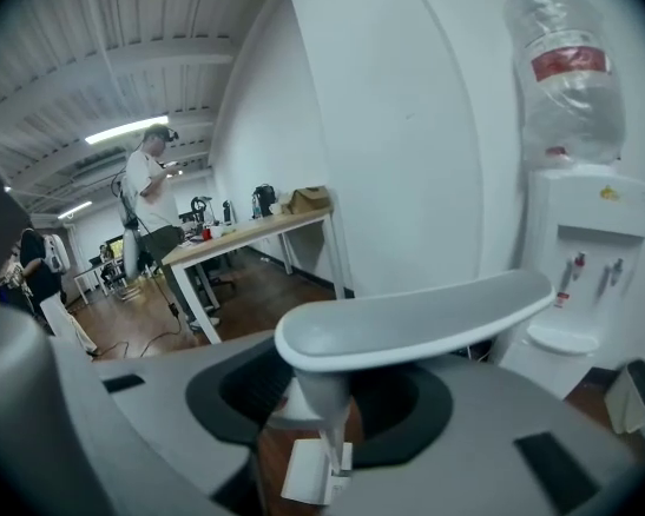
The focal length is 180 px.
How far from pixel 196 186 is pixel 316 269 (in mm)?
4867

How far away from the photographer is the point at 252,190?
223.9 cm

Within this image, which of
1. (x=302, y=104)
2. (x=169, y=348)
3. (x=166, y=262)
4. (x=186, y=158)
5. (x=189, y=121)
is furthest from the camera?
(x=186, y=158)

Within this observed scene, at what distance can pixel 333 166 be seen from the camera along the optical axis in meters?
0.707

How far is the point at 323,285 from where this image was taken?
165.8cm

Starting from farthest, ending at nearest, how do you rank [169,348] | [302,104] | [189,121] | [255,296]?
1. [189,121]
2. [255,296]
3. [169,348]
4. [302,104]

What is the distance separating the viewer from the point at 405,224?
1.870 ft

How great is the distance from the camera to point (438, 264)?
53.0cm

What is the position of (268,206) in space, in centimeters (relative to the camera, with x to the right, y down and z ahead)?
(-52.9, -49.3, 163.8)

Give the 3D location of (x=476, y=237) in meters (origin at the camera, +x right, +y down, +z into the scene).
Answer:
(0.435, -0.049, 0.407)

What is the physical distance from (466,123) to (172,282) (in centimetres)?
176.6

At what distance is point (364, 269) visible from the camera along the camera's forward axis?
2.652 ft

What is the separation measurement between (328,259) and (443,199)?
42.39 inches

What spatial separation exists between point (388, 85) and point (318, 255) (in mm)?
1294

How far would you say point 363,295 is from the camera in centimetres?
88.2

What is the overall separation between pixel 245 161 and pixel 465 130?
248.8cm

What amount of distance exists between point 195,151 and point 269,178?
4.108m

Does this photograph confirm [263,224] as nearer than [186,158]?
Yes

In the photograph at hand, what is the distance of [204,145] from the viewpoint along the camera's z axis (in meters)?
3.821

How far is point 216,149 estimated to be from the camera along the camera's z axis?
3.261 metres

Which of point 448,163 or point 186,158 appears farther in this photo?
point 186,158

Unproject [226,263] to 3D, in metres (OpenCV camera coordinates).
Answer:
(-1.706, 0.118, 2.973)

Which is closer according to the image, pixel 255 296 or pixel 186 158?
pixel 255 296
